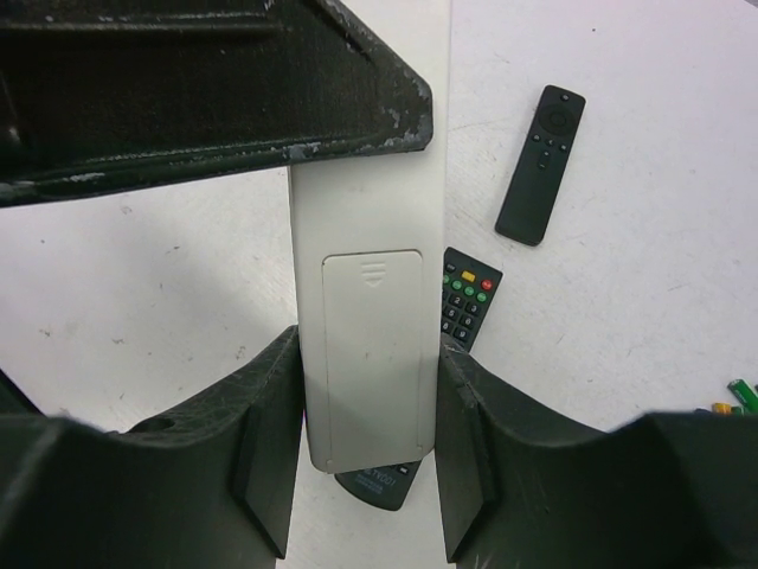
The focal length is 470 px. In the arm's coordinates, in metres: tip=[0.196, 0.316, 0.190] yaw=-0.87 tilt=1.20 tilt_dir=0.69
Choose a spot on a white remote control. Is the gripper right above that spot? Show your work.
White remote control: at (367, 213)
Going straight down, the gripper lands at: (367, 341)
Gap right in the image ≈ -0.001 m
Gap up in the image ≈ 0.016 m
Image right, in the arm's axes = (cos(yaw), sin(yaw)) = (cos(-0.87), sin(-0.87)) = (0.645, -0.764)
Image up, in the arm's axes = (-sin(yaw), cos(yaw)) = (0.764, 0.645)
Move = gap right · image right + gap up · image up = -0.001 · (0.645, -0.764) + 0.016 · (0.764, 0.645) = (0.012, 0.011) m
New position = tip + move = (0.196, 0.316) + (0.012, 0.011) = (0.208, 0.327) m
Distance to move = √(0.012² + 0.011²) = 0.016 m
Lined up (within 0.02 m)? 0.016 < 0.02, so yes
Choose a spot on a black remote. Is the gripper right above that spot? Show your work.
Black remote: at (535, 183)
Going straight down, the gripper lands at: (367, 341)
Gap right in the image ≈ 0.138 m
Gap up in the image ≈ 0.169 m
Image right, in the arm's axes = (cos(yaw), sin(yaw)) = (cos(-0.87), sin(-0.87)) = (0.645, -0.764)
Image up, in the arm's axes = (-sin(yaw), cos(yaw)) = (0.764, 0.645)
Move = gap right · image right + gap up · image up = 0.138 · (0.645, -0.764) + 0.169 · (0.764, 0.645) = (0.218, 0.004) m
New position = tip + move = (0.196, 0.316) + (0.218, 0.004) = (0.414, 0.320) m
Distance to move = √(0.218² + 0.004²) = 0.218 m
Lined up (within 0.02 m)? 0.218 ≥ 0.02, so no
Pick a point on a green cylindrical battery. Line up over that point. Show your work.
Green cylindrical battery: at (740, 390)
Going straight down, the gripper lands at: (367, 341)
Gap right in the image ≈ 0.276 m
Gap up in the image ≈ 0.005 m, after correcting for the viewing angle (in raw pixels, the point is below the landing spot)
Image right, in the arm's axes = (cos(yaw), sin(yaw)) = (cos(-0.87), sin(-0.87)) = (0.645, -0.764)
Image up, in the arm's axes = (-sin(yaw), cos(yaw)) = (0.764, 0.645)
Move = gap right · image right + gap up · image up = 0.276 · (0.645, -0.764) + 0.005 · (0.764, 0.645) = (0.182, -0.208) m
New position = tip + move = (0.196, 0.316) + (0.182, -0.208) = (0.378, 0.108) m
Distance to move = √(0.182² + (-0.208)²) = 0.276 m
Lined up already (within 0.02 m)? 0.276 ≥ 0.02, so no
